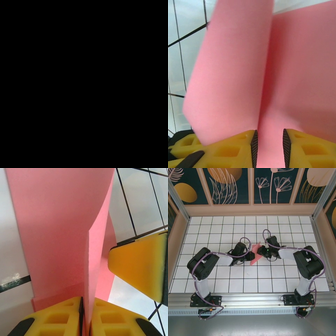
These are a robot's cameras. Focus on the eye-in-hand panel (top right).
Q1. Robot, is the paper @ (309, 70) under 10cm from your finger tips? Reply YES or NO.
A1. YES

